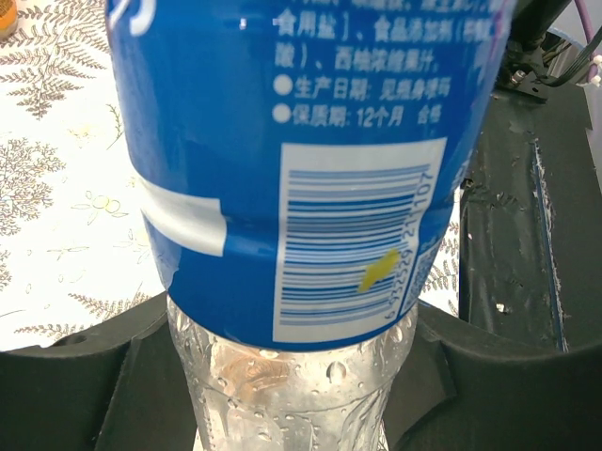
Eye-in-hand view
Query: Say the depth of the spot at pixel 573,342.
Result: Somewhere near 0.232 m.
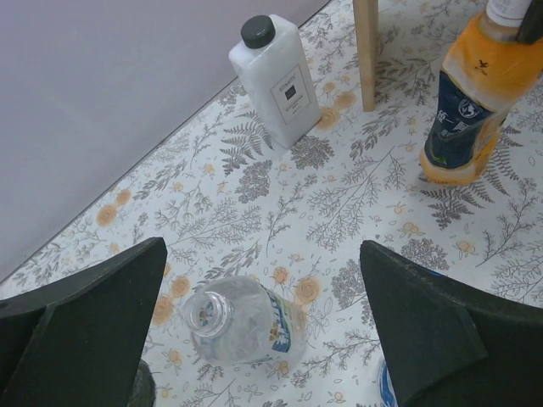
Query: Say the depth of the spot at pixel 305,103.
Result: Somewhere near 0.442 m.
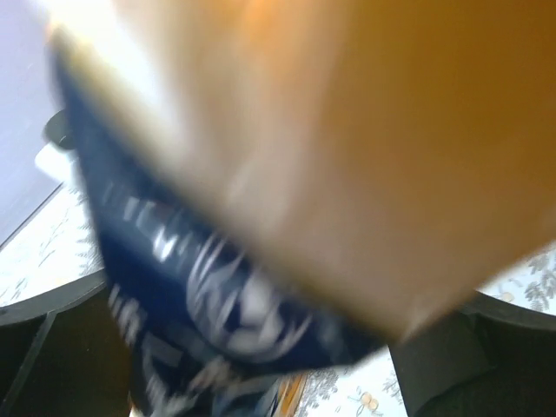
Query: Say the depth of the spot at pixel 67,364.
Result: Somewhere near 0.079 m.
